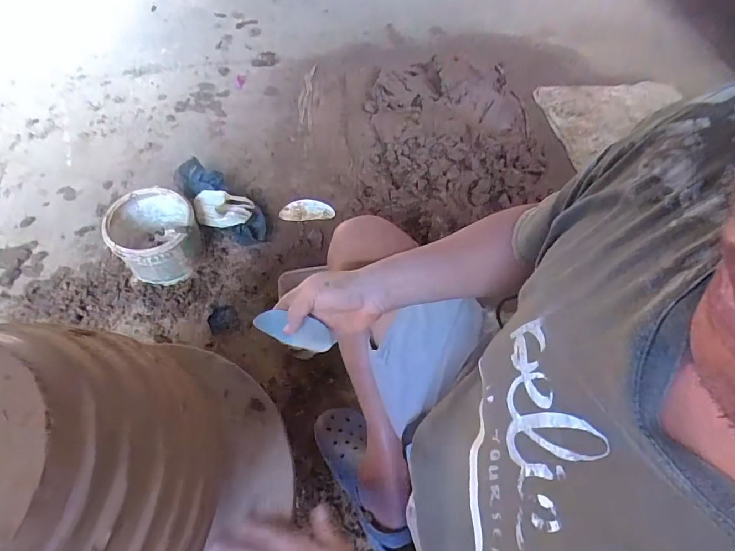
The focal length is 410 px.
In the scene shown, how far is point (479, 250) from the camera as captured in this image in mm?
503

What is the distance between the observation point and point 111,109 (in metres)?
1.20

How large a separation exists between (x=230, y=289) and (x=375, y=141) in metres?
0.58

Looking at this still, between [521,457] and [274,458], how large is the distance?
0.36 meters

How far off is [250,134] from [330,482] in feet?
3.42

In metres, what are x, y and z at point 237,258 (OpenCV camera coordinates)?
(-0.315, -0.042, 0.995)

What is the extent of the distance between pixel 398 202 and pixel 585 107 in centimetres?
72.6

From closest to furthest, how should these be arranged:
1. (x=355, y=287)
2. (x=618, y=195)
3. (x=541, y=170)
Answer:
(x=618, y=195) < (x=355, y=287) < (x=541, y=170)

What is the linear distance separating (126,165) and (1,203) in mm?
299

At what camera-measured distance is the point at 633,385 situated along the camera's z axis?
18.6 centimetres

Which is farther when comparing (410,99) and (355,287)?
(410,99)

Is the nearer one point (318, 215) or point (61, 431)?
point (61, 431)

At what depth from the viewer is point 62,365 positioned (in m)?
0.28

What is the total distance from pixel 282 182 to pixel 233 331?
1.444 feet

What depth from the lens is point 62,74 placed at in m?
1.23

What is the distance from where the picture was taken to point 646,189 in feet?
0.80

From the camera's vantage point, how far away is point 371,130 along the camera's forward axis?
1.17m

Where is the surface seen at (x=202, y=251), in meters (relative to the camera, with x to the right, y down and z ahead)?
(-0.393, -0.057, 0.985)

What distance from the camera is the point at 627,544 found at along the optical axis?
175 millimetres

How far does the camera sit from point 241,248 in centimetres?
100.2

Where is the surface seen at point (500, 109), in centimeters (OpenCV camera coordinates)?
(36.9, -46.1, 114.8)

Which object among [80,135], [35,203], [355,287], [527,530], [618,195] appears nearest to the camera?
[527,530]

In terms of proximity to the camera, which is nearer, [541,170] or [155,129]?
[541,170]
